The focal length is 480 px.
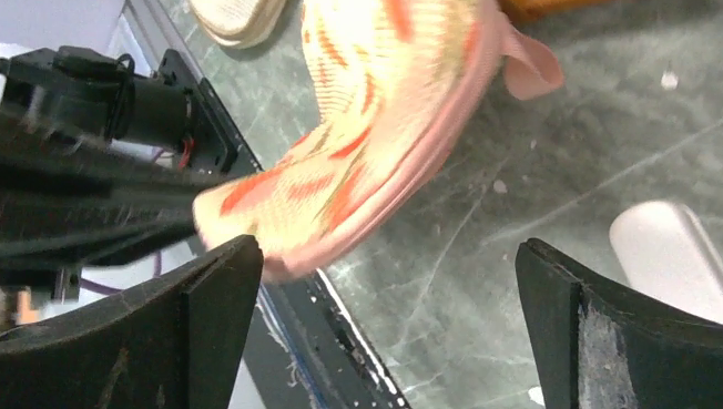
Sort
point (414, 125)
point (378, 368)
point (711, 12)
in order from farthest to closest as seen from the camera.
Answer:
1. point (378, 368)
2. point (711, 12)
3. point (414, 125)

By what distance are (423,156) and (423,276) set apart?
15.5 cm

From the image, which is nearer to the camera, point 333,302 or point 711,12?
point 711,12

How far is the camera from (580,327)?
9.0cm

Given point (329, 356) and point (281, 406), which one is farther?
point (281, 406)

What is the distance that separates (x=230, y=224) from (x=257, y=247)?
3.8 centimetres

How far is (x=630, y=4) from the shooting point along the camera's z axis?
0.692 ft

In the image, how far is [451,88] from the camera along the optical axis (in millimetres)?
142

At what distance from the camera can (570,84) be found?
0.752 feet

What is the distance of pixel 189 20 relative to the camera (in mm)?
541

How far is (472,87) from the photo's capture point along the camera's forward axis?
0.143m

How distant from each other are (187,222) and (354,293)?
144mm

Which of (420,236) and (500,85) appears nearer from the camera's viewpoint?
(500,85)

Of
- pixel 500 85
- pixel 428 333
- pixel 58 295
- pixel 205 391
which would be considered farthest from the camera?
pixel 428 333

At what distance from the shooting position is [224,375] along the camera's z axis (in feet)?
0.404

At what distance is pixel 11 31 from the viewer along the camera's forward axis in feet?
2.123

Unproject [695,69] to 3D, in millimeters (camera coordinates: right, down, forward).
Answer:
(143, -58, 190)

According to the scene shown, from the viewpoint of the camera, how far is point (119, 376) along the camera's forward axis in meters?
0.080

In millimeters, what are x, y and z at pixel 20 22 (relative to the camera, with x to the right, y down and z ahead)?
(-434, -233, 644)

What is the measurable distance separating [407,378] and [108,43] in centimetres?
66.5

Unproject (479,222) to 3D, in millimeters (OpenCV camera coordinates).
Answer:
(66, 10, 262)

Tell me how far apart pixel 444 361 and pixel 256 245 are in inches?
6.53

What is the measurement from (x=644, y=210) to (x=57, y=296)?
253mm
